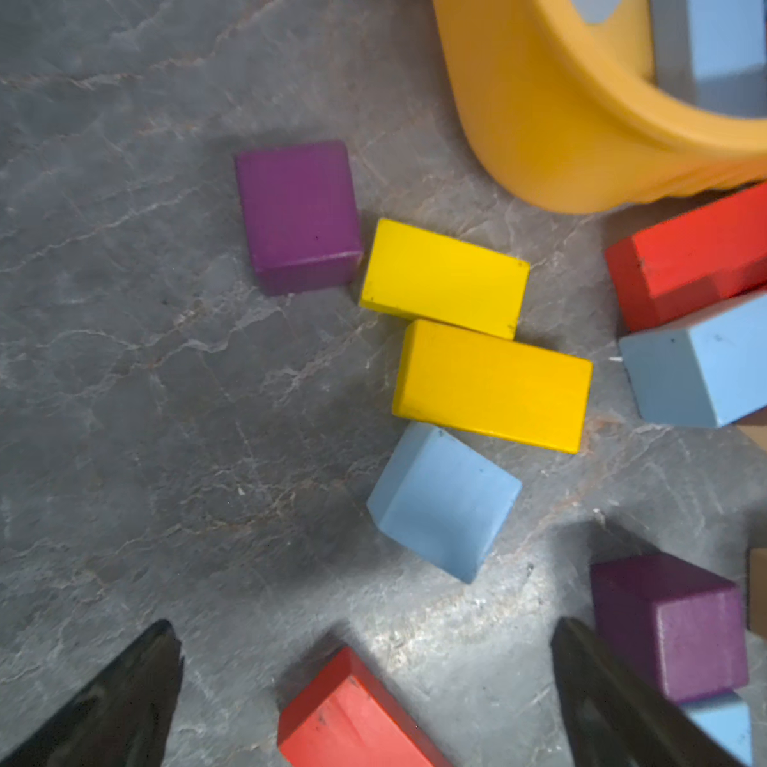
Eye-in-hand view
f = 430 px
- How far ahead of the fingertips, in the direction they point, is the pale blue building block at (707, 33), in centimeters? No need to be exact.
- approx. 11 centimeters
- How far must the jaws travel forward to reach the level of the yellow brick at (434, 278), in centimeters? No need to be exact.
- approx. 7 centimeters
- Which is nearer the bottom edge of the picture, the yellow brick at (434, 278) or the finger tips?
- the finger tips
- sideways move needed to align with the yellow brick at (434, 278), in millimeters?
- right: 21 millimeters
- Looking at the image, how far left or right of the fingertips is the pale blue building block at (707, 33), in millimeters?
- right: 111 millimeters
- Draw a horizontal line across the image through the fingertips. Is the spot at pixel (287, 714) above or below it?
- below
